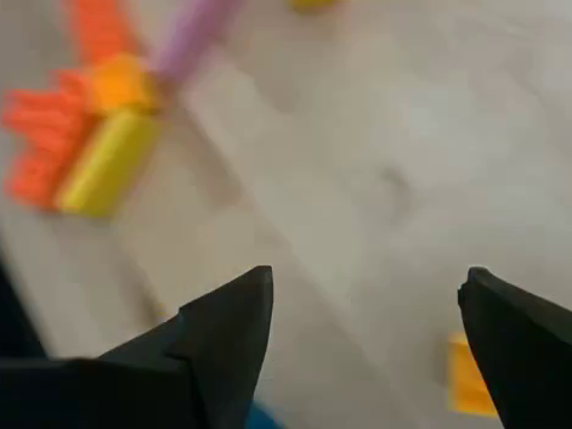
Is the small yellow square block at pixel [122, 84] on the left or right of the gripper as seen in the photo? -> Left.
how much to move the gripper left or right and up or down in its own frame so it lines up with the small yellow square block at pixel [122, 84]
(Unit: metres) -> Left by 0.143 m, then up by 0.045 m.
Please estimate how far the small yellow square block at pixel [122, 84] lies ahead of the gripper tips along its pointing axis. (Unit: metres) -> ~0.162 m.
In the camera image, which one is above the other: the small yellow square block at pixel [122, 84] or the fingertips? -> The small yellow square block at pixel [122, 84].
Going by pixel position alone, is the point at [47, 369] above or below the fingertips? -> Below.
